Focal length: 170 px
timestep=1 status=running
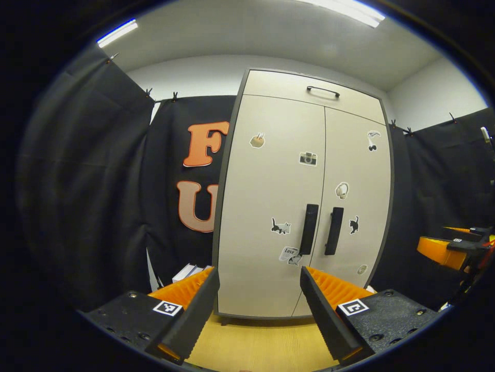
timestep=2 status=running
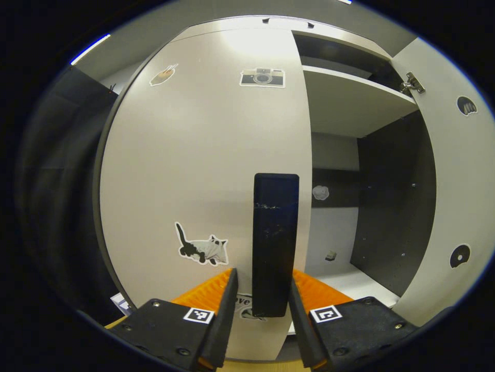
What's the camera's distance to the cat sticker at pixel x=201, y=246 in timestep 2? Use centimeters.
The camera depth at the cat sticker at pixel x=201, y=246 in timestep 2 is 15.0 cm.

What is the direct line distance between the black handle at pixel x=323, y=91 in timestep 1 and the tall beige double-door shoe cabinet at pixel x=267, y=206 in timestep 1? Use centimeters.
Measured in 3D, the distance from the black handle at pixel x=323, y=91 in timestep 1 to the tall beige double-door shoe cabinet at pixel x=267, y=206 in timestep 1 is 48.2 cm.

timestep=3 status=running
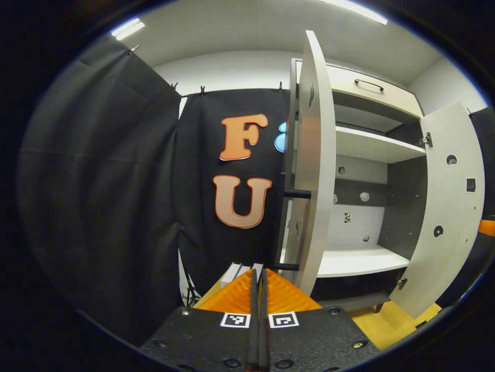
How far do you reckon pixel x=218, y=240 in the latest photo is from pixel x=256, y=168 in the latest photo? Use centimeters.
A straight line from pixel x=218, y=240 in the latest photo to pixel x=256, y=168 in the latest photo would be 32.9 cm long.

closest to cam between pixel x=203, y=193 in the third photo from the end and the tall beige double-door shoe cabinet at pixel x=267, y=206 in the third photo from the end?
In the depth comparison of pixel x=203, y=193 in the third photo from the end and the tall beige double-door shoe cabinet at pixel x=267, y=206 in the third photo from the end, the closer one is the tall beige double-door shoe cabinet at pixel x=267, y=206 in the third photo from the end.

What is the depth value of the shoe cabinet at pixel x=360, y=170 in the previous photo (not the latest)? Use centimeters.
The shoe cabinet at pixel x=360, y=170 in the previous photo (not the latest) appears at a camera distance of 42.7 cm.

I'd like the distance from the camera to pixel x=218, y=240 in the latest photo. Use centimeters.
The z-distance from the camera to pixel x=218, y=240 in the latest photo is 57.7 cm.

